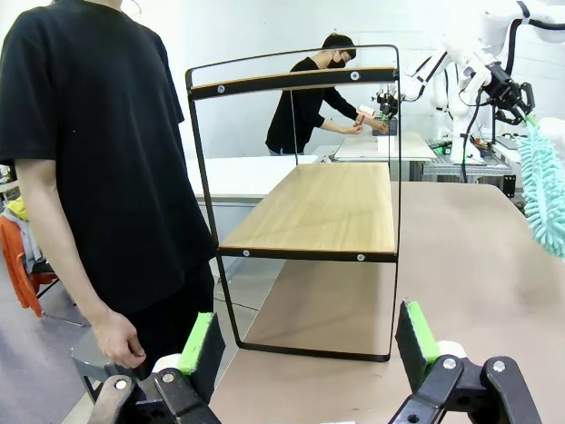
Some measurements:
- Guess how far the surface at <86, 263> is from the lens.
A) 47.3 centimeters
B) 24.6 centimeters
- A
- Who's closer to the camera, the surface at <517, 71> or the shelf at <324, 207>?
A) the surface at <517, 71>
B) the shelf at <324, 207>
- B
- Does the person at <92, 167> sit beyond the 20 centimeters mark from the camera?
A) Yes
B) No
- A
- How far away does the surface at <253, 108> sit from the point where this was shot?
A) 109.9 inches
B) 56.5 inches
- A
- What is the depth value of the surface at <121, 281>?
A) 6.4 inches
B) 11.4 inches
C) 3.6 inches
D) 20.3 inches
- D
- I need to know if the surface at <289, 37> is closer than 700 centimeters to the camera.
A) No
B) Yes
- B
